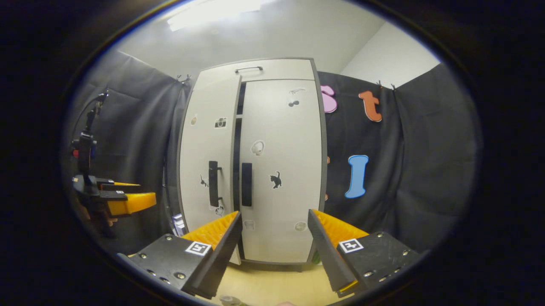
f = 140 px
How far away does the surface at column 316, row 80 sit from the point where this was shot? Answer: about 41.7 centimetres
is the surface at column 314, row 213 nearer to camera compared to the surface at column 348, row 246
Yes or no? Answer: no
what depth is the surface at column 343, row 230 at Answer: about 9.1 centimetres
